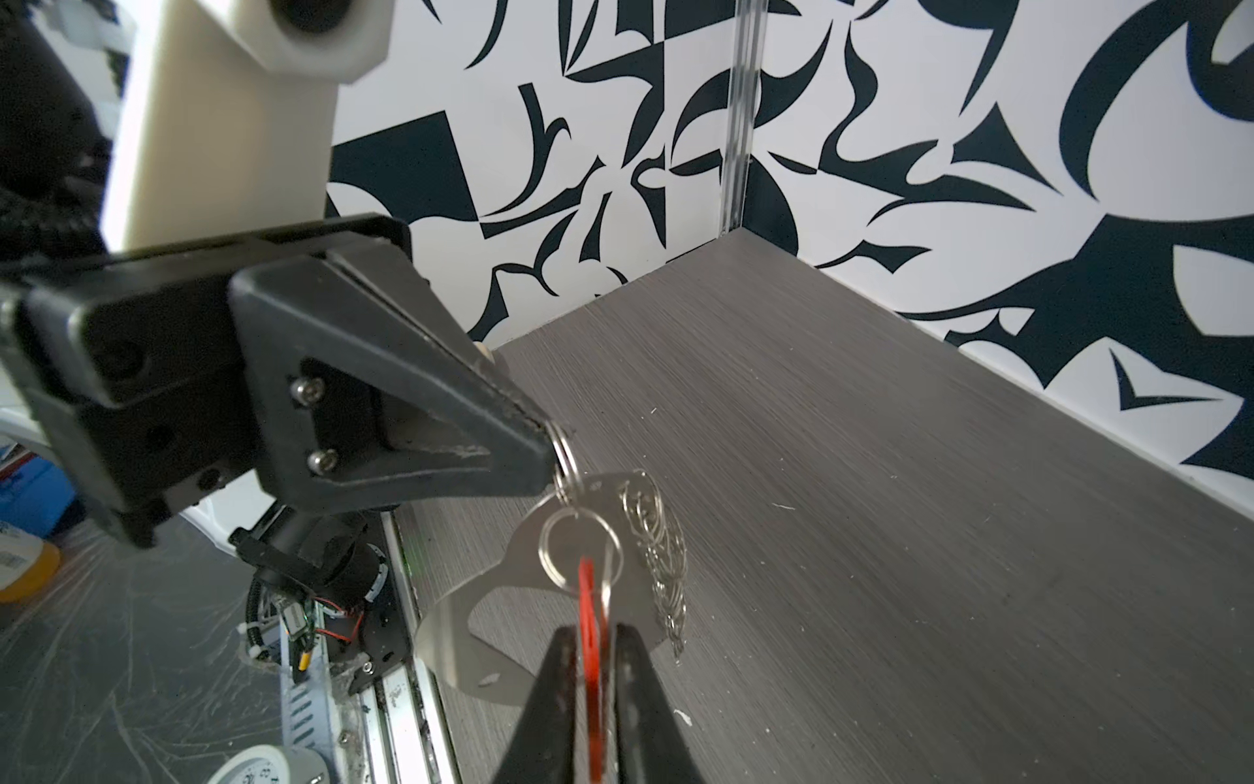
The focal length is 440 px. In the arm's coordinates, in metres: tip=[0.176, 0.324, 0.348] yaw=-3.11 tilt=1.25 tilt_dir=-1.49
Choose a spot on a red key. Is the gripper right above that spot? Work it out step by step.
Red key: at (590, 611)
Spot straight below the gripper: (593, 647)
Gap right in the picture ≈ 0.000 m
Gap up in the picture ≈ 0.005 m
Picture right, in the arm's axes = (cos(yaw), sin(yaw)) = (cos(-3.11), sin(-3.11)) = (-1.000, -0.032)
Picture up, in the arm's axes = (-sin(yaw), cos(yaw)) = (0.032, -1.000)
Move = gap right × picture right + gap up × picture up = 0.000 × (-1.000, -0.032) + 0.005 × (0.032, -1.000) = (0.000, -0.005) m
Target = tip + move = (0.176, 0.324) + (0.000, -0.005) = (0.176, 0.319) m
Length of the move = √(0.000² + (-0.005)²) = 0.005 m
Lined up (within 0.02 m)? 0.005 < 0.02, so yes
